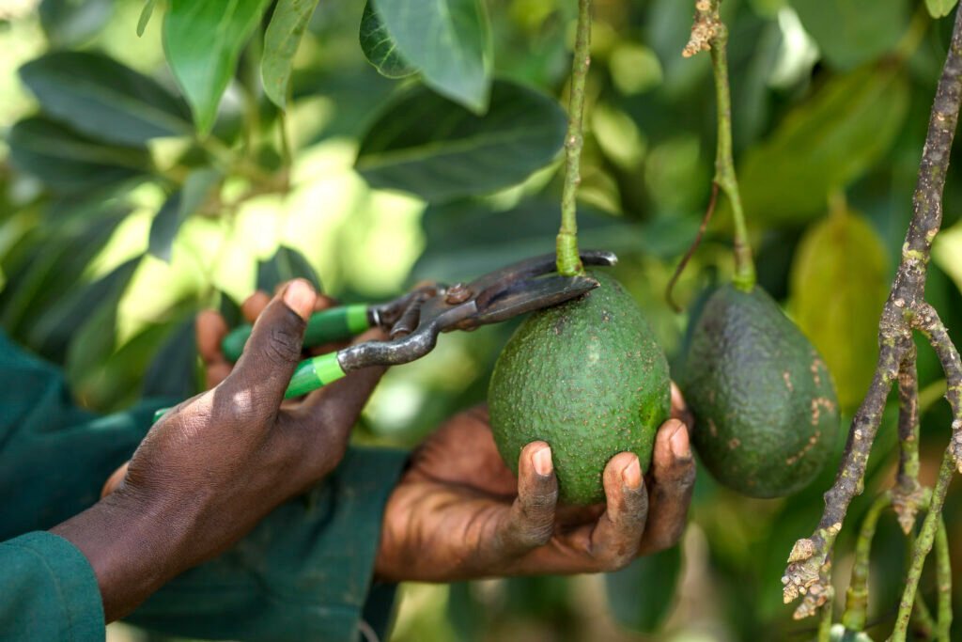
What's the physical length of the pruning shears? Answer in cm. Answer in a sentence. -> The actual length of the pruning shears is close to 22.0 cm.
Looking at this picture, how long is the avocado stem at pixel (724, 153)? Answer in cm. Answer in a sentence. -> The span of the avocado stem at pixel (724, 153) along its longest direction is 13.3 cm.
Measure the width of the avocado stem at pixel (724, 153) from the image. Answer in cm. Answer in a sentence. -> The width of the avocado stem at pixel (724, 153) is 0.7 cm.
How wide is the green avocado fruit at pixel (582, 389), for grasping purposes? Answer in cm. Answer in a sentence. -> In reality, the green avocado fruit at pixel (582, 389) is 7.8 cm wide.
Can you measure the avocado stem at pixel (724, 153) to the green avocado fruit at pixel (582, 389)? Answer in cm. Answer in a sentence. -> As the crow flies, the avocado stem at pixel (724, 153) to the green avocado fruit at pixel (582, 389) is 13.4 cm.
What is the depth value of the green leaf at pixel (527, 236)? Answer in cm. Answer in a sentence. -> The green leaf at pixel (527, 236) lies at roughly 94.3 cm from the camera.
